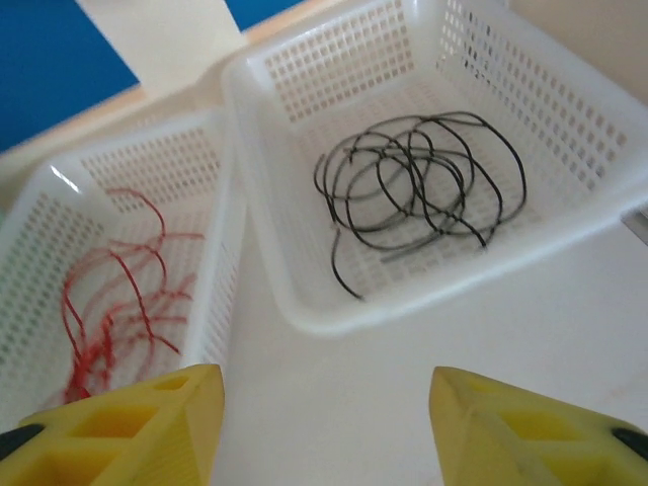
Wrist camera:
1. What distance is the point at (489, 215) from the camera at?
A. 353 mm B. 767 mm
A. 353 mm
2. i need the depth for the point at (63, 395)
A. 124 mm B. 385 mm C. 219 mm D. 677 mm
B. 385 mm
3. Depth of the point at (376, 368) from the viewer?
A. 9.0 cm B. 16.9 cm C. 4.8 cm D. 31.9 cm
D. 31.9 cm
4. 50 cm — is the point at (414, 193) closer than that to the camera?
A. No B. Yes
B. Yes
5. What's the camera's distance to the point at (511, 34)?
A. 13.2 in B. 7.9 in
A. 13.2 in
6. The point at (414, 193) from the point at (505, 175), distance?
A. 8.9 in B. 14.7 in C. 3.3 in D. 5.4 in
C. 3.3 in
